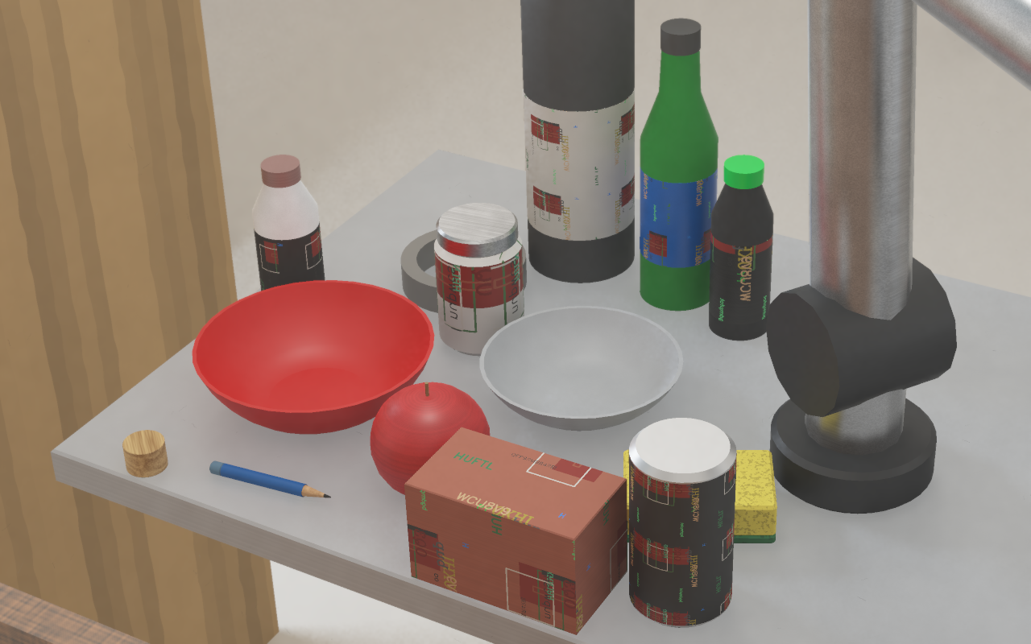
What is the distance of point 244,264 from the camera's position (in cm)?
304.7

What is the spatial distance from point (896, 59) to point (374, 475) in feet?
1.54

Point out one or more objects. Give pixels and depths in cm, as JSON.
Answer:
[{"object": "bowl", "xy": [313, 354], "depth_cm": 153.3}, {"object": "bottle", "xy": [286, 226], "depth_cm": 153.5}]

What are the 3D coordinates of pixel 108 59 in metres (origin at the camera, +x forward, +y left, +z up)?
(1.813, 0.369, 0.238)

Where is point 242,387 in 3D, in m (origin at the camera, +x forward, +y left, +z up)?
(1.490, 0.204, -0.049)

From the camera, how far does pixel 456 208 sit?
1523 millimetres

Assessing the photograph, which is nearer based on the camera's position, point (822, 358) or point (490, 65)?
point (822, 358)

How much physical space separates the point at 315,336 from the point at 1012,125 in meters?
2.09

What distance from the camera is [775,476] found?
138.9 centimetres

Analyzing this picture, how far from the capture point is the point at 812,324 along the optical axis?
1304mm

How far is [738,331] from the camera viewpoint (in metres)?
1.54

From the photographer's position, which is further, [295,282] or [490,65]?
[490,65]

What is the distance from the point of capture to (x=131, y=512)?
2020 millimetres

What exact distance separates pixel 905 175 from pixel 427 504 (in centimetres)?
36.8

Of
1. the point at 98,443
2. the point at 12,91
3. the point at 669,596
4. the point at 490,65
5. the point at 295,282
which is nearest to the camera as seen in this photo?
the point at 669,596

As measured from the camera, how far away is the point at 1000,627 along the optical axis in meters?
1.26

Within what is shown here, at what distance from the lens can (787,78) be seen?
11.588 ft

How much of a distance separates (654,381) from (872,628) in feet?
0.95
